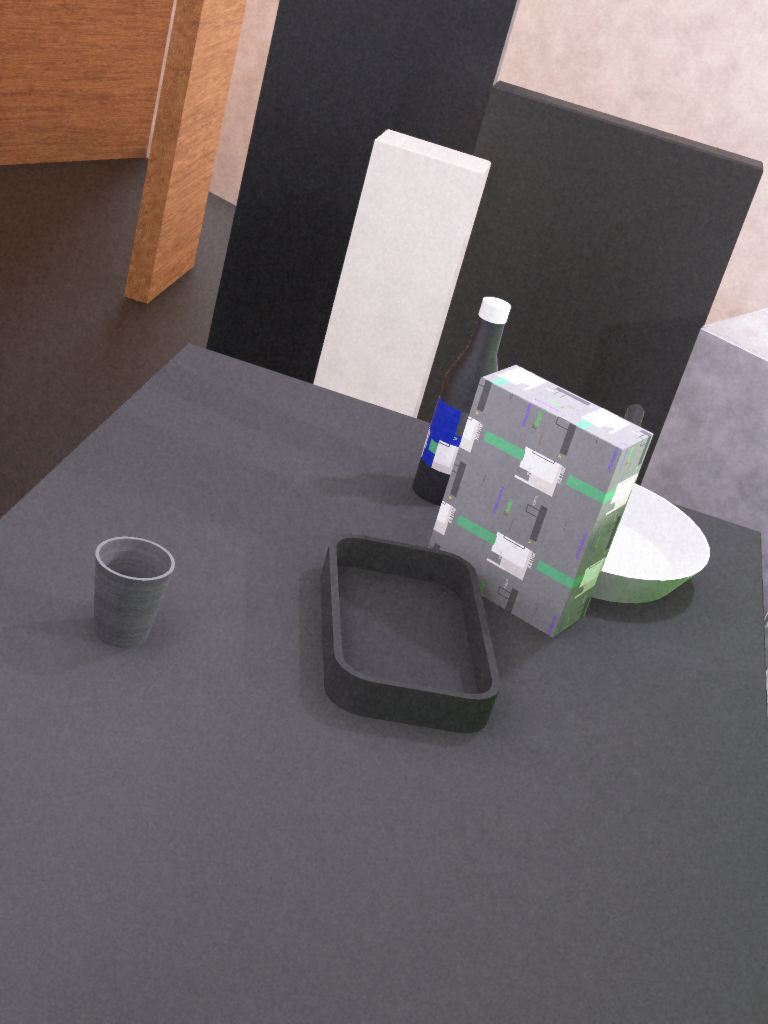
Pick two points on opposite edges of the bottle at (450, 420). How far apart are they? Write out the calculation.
True size ≈ 23.5 cm
Opposite edges: (419, 496), (502, 300)
Size in the image = √((502 − 419)² + (496 − 300)²) = 213 px
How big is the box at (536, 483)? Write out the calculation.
True size ≈ 22.1 cm
Opposite edges: (492, 602), (571, 393)
Size in the image = √((571 − 492)² + (602 − 393)²) = 223 px
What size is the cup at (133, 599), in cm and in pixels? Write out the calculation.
True size ≈ 9.3 cm
Opposite edges: (132, 647), (135, 537)
Size in the image = √((135 − 132)² + (647 − 537)²) = 110 px
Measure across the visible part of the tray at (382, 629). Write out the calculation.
True size ≈ 15.5 cm
Opposite edges: (322, 619), (492, 648)
Size in the image = √((492 − 322)² + (648 − 619)²) = 172 px
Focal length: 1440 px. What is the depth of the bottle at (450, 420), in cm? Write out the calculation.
Distance = focal length × true size ÷ size in the image = 1440 × 23.5 ÷ 213 = 158.9 cm
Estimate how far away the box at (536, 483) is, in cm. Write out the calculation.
Distance = focal length × true size ÷ size in the image = 1440 × 22.1 ÷ 223 = 142.7 cm
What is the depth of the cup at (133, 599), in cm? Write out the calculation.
Distance = focal length × true size ÷ size in the image = 1440 × 9.3 ÷ 110 = 121.7 cm
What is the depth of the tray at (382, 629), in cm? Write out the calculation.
Distance = focal length × true size ÷ size in the image = 1440 × 15.5 ÷ 172 = 129.8 cm
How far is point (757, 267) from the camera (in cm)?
382.4
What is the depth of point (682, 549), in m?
1.593
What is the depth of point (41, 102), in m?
4.701
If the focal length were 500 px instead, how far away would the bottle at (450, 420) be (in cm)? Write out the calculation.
Distance = focal length × true size ÷ size in the image = 500 × 23.5 ÷ 213 = 55.2 cm
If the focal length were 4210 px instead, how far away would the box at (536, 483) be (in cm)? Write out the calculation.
Distance = focal length × true size ÷ size in the image = 4210 × 22.1 ÷ 223 = 417.2 cm
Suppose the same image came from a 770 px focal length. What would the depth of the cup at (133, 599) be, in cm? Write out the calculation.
Distance = focal length × true size ÷ size in the image = 770 × 9.3 ÷ 110 = 65.1 cm
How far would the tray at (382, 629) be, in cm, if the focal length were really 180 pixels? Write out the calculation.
Distance = focal length × true size ÷ size in the image = 180 × 15.5 ÷ 172 = 16.2 cm
